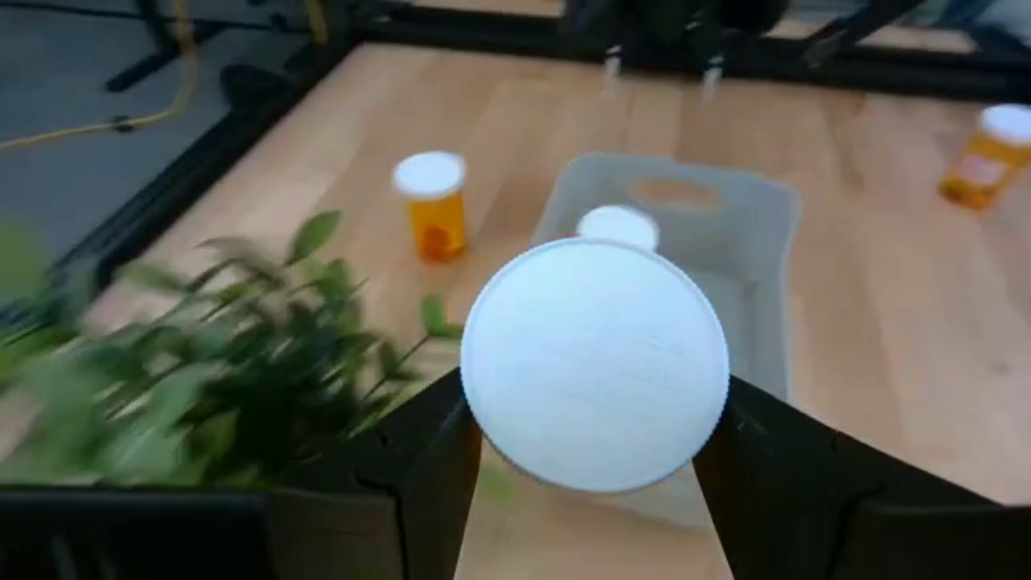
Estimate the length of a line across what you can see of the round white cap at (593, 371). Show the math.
Real span ≈ 3.3 cm
Edges: (565, 485), (625, 246)
Span in pixels = √((625 - 565)² + (485 - 246)²) = 246 px
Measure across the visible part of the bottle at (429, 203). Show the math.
Real span ≈ 7.3 cm
Edges: (429, 152), (429, 260)
Span in pixels = 260 - 152 = 108 px
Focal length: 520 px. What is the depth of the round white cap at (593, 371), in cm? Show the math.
Distance = focal length · real span / span in pixels = 520 · 3.3 / 246 = 7.0 cm
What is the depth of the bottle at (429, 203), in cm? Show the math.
Distance = focal length · real span / span in pixels = 520 · 7.3 / 108 = 35.1 cm
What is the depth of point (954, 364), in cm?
30.1
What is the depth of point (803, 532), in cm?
6.4
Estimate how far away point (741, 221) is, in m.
0.297
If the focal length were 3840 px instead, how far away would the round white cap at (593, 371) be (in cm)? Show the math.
Distance = focal length · real span / span in pixels = 3840 · 3.3 / 246 = 51.5 cm
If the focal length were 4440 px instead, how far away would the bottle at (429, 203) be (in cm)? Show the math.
Distance = focal length · real span / span in pixels = 4440 · 7.3 / 108 = 300.1 cm
